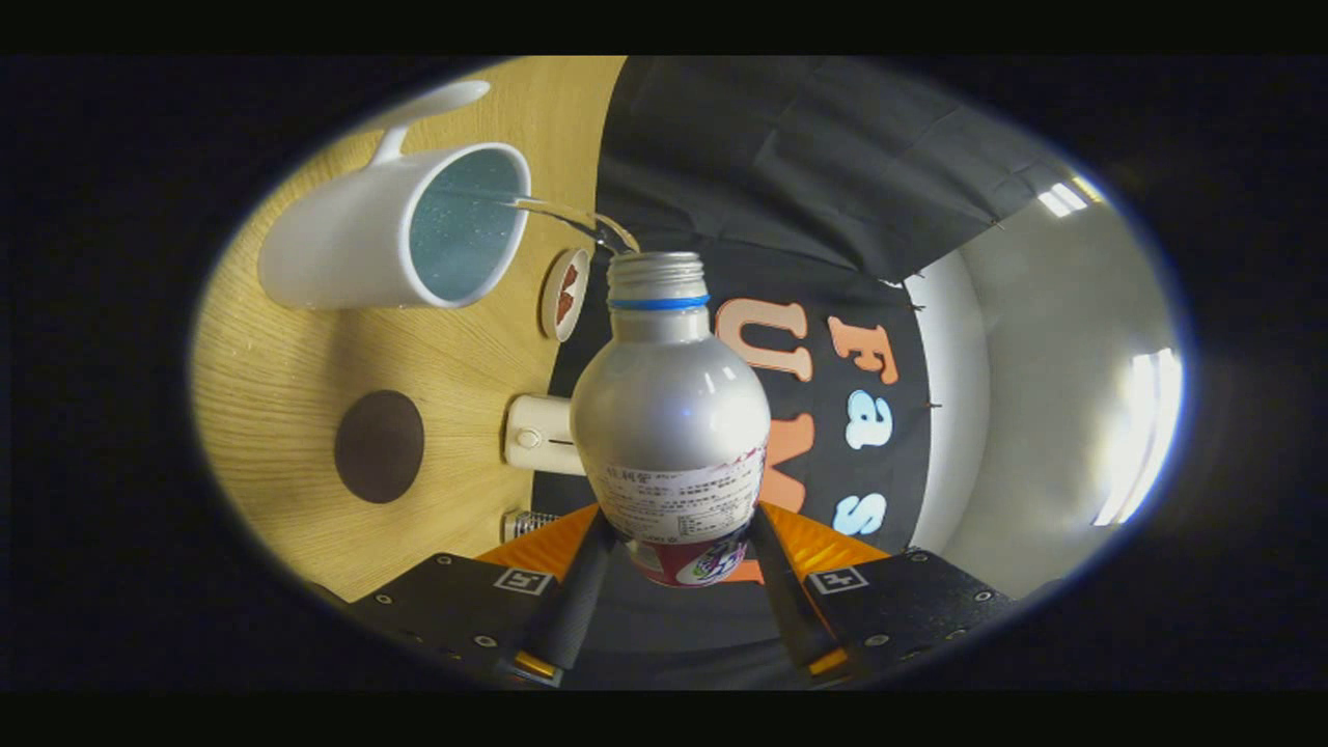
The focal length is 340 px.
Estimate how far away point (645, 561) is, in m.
0.123
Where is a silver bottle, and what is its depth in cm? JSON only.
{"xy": [670, 408], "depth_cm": 8.8}
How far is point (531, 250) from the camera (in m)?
0.401
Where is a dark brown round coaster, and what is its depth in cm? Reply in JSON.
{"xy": [385, 442], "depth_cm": 16.8}
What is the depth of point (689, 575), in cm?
12.1
